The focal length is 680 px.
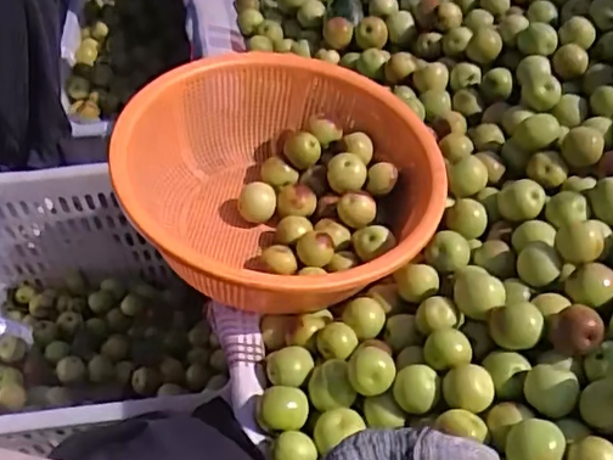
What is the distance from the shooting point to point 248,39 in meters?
0.835

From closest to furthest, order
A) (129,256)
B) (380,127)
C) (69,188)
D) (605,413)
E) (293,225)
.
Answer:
(605,413)
(293,225)
(380,127)
(69,188)
(129,256)

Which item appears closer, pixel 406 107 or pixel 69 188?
pixel 406 107

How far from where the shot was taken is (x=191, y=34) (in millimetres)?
871

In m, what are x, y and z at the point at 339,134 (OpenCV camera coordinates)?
(0.032, -0.090, 0.639)

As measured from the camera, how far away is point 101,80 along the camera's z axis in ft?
3.535

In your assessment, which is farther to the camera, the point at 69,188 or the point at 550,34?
the point at 69,188

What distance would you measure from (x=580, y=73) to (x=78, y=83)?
30.58 inches

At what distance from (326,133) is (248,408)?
275 mm

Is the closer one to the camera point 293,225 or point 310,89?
point 293,225

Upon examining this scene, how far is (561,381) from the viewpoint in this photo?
0.426 meters

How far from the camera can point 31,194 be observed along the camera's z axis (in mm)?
873

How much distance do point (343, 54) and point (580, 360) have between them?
44.7 centimetres

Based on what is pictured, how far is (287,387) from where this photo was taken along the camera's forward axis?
1.571 feet

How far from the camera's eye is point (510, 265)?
521 mm

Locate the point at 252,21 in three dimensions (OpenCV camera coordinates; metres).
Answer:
(-0.067, -0.259, 0.845)

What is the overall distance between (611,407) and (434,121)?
317mm

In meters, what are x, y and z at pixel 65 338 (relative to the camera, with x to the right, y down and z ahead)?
(-0.316, 0.143, 0.894)

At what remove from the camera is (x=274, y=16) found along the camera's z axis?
0.868 meters

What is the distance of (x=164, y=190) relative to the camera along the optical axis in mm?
654

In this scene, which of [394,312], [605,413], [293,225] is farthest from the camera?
[293,225]

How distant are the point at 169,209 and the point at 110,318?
35.5cm

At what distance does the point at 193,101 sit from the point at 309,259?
0.203 meters
